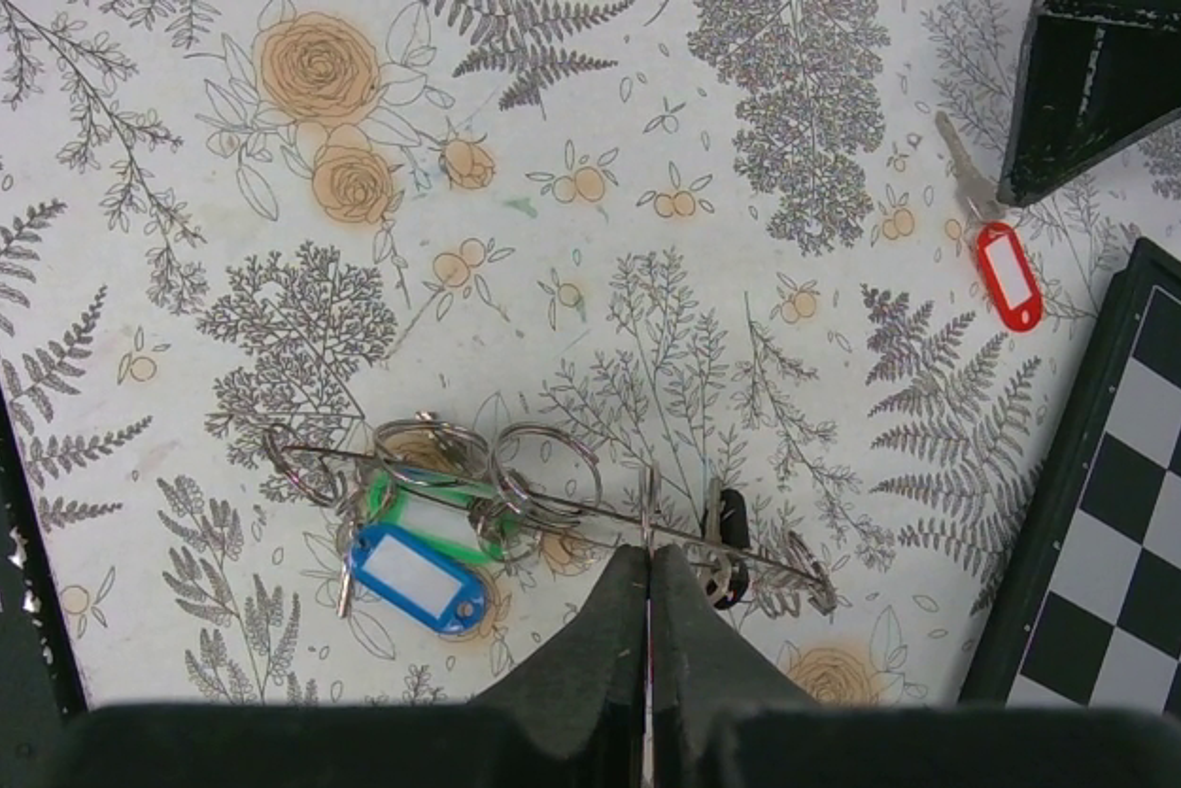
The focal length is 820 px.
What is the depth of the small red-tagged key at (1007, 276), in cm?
35.6
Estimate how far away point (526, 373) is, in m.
0.290
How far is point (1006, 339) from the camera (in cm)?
34.9
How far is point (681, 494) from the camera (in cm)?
30.3
